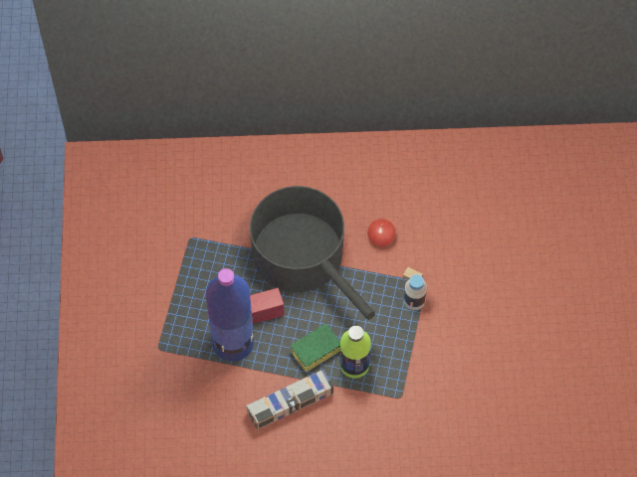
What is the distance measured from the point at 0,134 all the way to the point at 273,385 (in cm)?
171.3

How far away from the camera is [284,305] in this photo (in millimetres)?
3725

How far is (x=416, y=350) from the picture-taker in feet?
12.064

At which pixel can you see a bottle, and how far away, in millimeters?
(230, 316), 3473 millimeters

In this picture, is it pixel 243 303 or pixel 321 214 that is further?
pixel 321 214

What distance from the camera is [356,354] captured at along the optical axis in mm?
3546

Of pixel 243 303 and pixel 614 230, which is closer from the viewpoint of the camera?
pixel 243 303

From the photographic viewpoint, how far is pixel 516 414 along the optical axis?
3608mm

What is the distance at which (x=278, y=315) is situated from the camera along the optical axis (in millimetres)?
3704

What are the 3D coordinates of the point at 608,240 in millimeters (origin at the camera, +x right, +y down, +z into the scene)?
(629, 5, 3799)

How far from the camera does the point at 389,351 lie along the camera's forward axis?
144.65 inches

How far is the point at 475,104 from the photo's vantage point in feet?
13.029

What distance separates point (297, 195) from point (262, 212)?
0.274ft

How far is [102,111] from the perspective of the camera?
3.935 meters

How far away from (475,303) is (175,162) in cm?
73.9

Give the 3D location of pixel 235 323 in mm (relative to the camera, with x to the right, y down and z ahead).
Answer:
(-166, 170, 3505)

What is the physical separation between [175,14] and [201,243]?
0.509m
